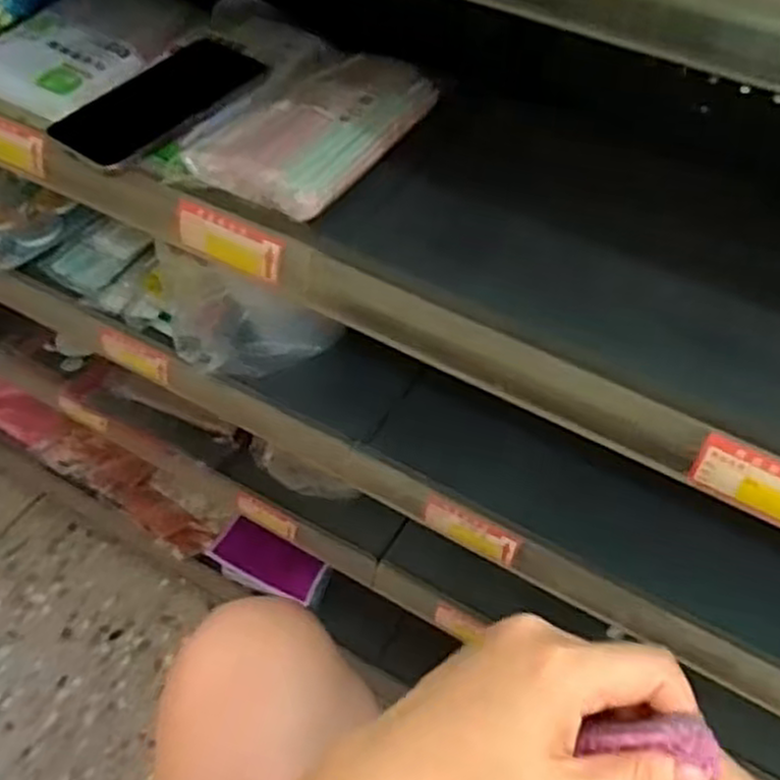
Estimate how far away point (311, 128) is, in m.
0.560
